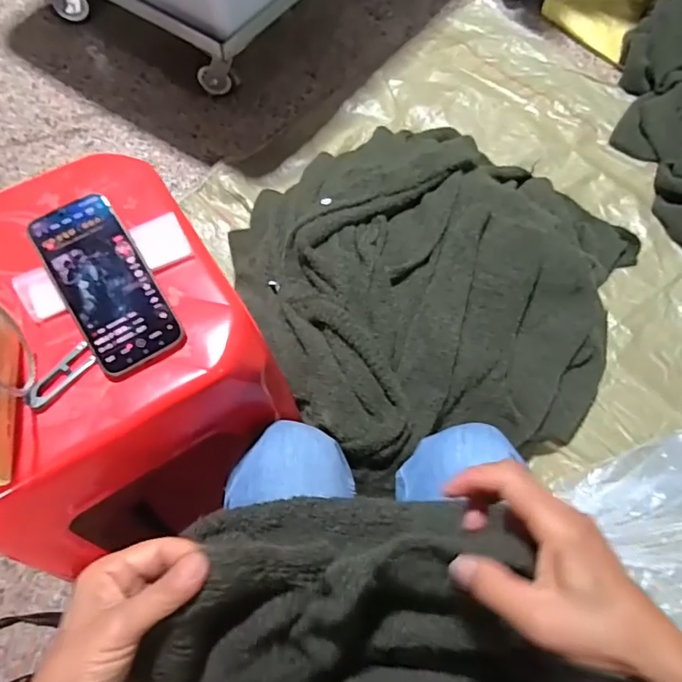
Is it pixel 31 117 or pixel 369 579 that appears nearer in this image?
pixel 369 579

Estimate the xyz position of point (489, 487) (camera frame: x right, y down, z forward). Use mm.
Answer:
(90, 89, 321)

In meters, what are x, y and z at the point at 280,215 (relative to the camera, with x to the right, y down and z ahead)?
(-0.102, -0.214, 0.897)

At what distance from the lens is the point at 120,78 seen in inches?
49.54

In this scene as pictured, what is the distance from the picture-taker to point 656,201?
43.93 inches

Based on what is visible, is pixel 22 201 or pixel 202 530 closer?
pixel 202 530

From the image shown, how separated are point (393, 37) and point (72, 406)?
1250 millimetres

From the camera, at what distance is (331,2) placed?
1365mm

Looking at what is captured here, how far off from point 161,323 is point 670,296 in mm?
984

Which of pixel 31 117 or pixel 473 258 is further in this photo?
pixel 31 117

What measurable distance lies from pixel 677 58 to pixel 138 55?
125.8 centimetres

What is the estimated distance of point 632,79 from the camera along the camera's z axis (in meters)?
1.219

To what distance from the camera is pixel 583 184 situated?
1.145 m

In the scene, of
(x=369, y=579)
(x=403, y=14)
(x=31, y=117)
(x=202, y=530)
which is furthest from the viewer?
(x=403, y=14)

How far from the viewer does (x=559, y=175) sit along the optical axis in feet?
3.736

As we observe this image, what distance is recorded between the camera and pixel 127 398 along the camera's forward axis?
45.3cm

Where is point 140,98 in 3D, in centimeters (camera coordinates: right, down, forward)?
(-46.9, -56.6, 123.0)

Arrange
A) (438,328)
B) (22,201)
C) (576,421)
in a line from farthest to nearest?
(576,421)
(438,328)
(22,201)

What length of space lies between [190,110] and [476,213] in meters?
0.739

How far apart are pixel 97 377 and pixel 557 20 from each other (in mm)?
1447

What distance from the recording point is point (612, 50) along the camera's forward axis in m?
1.289

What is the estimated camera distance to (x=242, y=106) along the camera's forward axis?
1234 millimetres

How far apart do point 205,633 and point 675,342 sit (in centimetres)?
97.5
